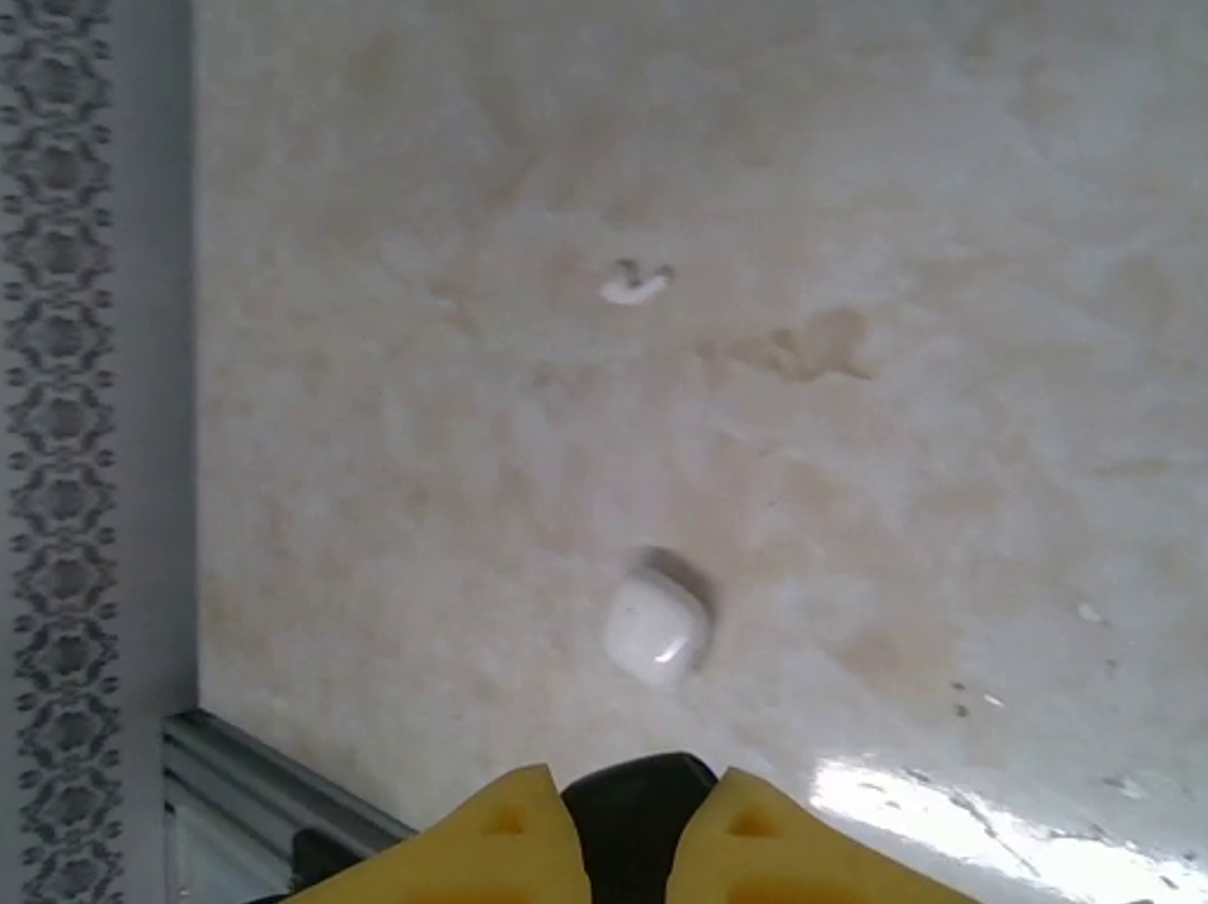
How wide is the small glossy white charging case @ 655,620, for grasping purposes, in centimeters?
Approximately 4.3 cm.
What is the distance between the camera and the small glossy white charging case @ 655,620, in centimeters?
Approximately 37.9 cm.
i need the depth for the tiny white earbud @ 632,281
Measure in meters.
Approximately 0.402 m.
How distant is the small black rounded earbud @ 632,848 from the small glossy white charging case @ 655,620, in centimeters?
Approximately 29.6 cm.
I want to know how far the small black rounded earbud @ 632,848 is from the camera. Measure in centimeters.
Approximately 8.4 cm.
